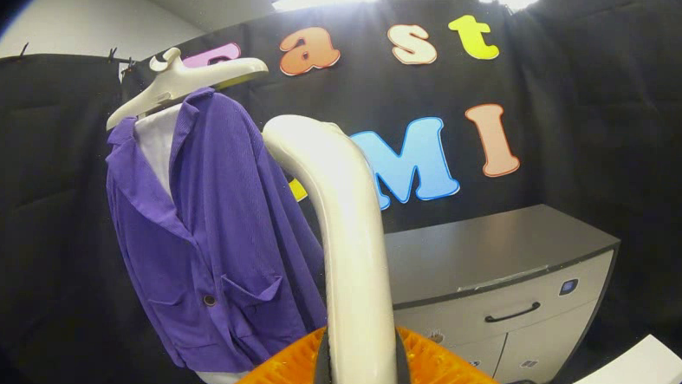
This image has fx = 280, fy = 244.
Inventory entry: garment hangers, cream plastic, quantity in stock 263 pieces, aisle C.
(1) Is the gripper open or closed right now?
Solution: Closed around a cream object
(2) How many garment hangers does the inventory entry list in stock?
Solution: The entry lists 263 pieces in stock.
(3) Is the cream steamer handle at pixel x=352, y=248 farther from the camera than the purple jacket at pixel x=214, y=248? True or false?
Solution: False.
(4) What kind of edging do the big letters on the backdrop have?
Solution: The letters have a thin outline in a darker shade around their edges.
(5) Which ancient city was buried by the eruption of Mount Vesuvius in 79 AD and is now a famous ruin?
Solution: Pompeii was buried by the eruption of Mount Vesuvius in 79 AD.
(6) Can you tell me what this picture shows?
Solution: A curved cream-colored object is held in front of a purple jacket on a hanger, with a grey and white cabinet and colorful letters on a black backdrop behind.
(7) Q: distance between the cream steamer handle at pixel x=352, y=248 and the purple jacket at pixel x=214, y=248 (metres)? Round it. Just the number.
Solution: 0.36
(8) What's the z-distance of the cabinet at pixel x=498, y=291 from the camera (metres)? Round it. Just the number.
Solution: 0.38
